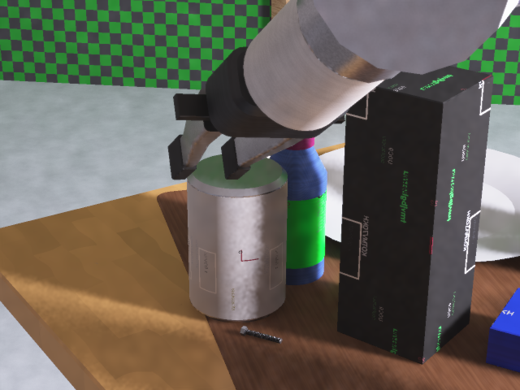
Which object has the greater depth, the box near (413, 210) or pixel (487, 165)?
Pixel (487, 165).
Which object has the greater depth, the can near (237, 240) or pixel (18, 177)?
Pixel (18, 177).
Which object has the greater depth, pixel (514, 157) or pixel (215, 165)?
Pixel (514, 157).
